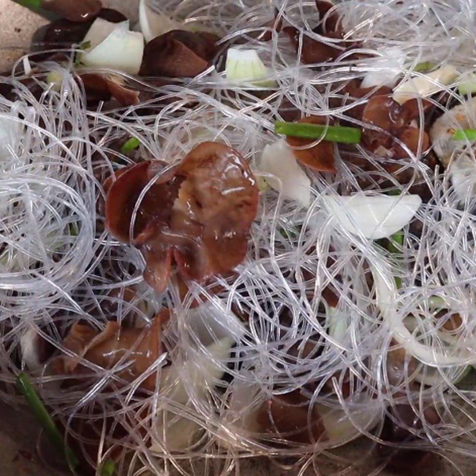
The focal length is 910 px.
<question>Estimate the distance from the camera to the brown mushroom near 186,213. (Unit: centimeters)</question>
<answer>28.6 centimeters</answer>
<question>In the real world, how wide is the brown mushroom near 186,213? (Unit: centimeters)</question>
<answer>4.8 centimeters</answer>
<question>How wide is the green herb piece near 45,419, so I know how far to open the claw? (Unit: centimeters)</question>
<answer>0.4 centimeters</answer>
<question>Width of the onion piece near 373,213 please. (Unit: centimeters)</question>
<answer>1.5 centimeters</answer>
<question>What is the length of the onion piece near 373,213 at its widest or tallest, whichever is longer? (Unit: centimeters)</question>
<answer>2.9 centimeters</answer>
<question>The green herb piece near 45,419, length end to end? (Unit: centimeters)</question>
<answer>3.4 centimeters</answer>
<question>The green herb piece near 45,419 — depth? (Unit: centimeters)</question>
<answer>29.0 centimeters</answer>
